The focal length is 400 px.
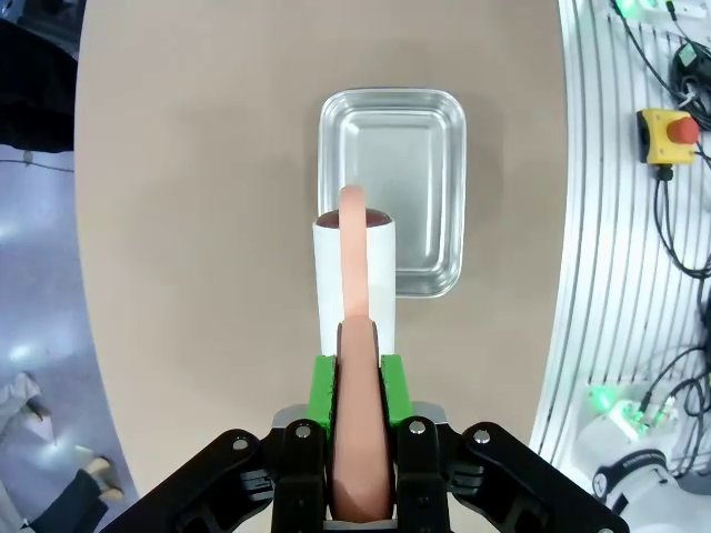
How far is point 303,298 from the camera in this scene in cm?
43.3

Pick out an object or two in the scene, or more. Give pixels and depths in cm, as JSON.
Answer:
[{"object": "roller", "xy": [356, 279], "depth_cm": 15.7}]

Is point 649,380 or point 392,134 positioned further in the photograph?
point 649,380

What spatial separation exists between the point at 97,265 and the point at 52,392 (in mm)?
1721

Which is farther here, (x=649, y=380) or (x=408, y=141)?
(x=649, y=380)

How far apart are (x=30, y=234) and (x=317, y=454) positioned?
1.943 metres

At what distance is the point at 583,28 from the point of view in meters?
0.450

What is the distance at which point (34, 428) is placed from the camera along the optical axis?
1654mm

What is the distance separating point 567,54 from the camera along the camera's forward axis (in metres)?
0.465

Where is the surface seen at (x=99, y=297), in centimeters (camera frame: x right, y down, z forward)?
(-34.4, 3.3, 46.8)

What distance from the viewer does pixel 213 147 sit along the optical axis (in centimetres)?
40.8

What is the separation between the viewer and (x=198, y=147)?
41.0 cm

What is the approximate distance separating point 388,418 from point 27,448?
2.800 metres

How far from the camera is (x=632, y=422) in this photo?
50.2cm

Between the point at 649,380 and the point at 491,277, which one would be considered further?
the point at 649,380

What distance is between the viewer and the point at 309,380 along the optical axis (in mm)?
455

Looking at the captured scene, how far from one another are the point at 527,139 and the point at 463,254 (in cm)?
13.7

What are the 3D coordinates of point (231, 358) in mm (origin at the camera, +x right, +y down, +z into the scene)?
(-147, 102, 461)
